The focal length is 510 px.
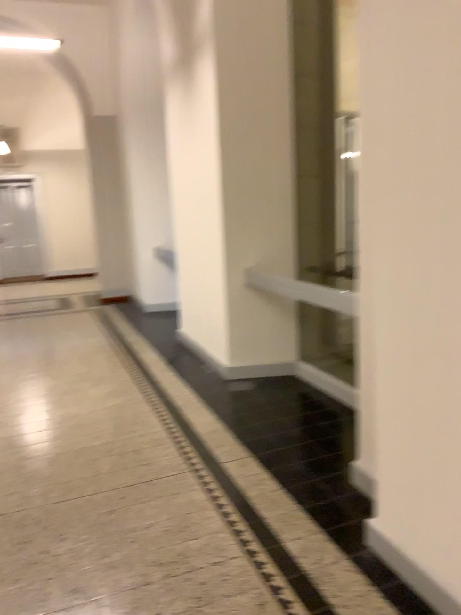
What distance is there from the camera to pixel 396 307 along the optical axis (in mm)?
1930

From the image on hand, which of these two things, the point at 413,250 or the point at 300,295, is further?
the point at 300,295

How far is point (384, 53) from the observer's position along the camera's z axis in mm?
1834

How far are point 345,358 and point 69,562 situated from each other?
2862 mm

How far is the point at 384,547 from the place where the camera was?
213cm

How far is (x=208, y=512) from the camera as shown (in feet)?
8.29

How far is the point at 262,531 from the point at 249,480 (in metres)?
0.45

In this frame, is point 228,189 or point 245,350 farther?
point 245,350

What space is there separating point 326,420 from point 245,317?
50.4 inches

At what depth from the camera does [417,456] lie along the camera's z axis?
1903 mm

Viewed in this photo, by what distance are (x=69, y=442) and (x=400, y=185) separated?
8.66 ft

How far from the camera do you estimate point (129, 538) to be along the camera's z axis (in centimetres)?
236

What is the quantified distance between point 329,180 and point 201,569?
3199mm

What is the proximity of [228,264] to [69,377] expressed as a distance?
178 centimetres

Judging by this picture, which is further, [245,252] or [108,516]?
[245,252]

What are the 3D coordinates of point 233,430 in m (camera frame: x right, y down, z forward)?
(0.01, 0.83, 3.44)

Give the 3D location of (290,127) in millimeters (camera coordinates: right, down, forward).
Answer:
(478, -1441, 4152)

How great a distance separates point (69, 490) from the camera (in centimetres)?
280

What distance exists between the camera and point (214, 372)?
4625 millimetres

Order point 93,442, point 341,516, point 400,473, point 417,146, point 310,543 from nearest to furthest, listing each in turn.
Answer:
point 417,146 < point 400,473 < point 310,543 < point 341,516 < point 93,442

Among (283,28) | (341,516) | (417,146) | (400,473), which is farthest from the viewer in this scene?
(283,28)

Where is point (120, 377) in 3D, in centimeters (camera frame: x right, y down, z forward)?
(-99, 64, 458)

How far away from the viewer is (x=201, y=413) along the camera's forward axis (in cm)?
374
